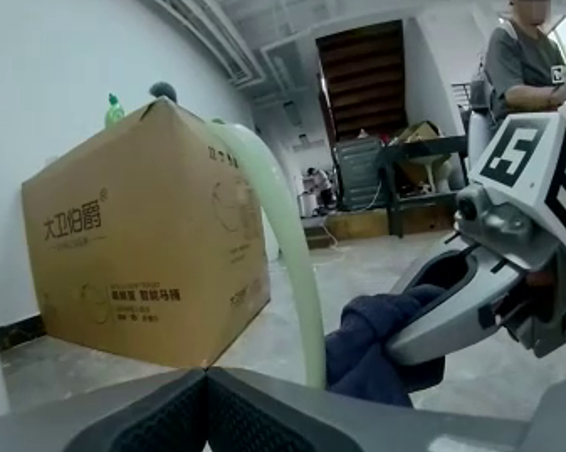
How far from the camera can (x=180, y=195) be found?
1.698 feet

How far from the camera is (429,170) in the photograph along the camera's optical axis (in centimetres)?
264.4

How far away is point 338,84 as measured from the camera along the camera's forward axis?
3960 mm

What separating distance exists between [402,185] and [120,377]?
3145mm

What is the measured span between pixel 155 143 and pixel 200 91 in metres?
2.457

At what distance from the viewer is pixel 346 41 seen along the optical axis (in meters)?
3.427

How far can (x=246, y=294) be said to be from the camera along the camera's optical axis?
0.740m

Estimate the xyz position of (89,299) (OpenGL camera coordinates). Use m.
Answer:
(-0.556, -0.219, -0.581)

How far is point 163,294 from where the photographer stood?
526mm

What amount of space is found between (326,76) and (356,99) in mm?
662

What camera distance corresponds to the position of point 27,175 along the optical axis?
0.702 metres

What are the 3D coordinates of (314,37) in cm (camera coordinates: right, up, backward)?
(55.4, 252.8, -313.7)

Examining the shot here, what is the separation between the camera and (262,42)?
3128 mm

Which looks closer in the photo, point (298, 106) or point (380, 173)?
point (380, 173)

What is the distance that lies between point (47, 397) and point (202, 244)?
1.713 feet

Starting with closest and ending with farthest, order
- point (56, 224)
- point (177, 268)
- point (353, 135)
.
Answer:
point (177, 268)
point (56, 224)
point (353, 135)

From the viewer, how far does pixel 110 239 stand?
0.545 metres

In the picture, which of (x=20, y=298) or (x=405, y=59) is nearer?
(x=20, y=298)

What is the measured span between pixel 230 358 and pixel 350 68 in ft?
14.219

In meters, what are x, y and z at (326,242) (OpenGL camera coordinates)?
(0.447, -0.168, -2.656)

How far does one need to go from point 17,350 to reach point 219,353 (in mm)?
780

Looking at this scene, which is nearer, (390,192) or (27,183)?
(27,183)

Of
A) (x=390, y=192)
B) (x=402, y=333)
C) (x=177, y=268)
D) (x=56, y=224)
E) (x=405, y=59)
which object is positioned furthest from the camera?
(x=405, y=59)
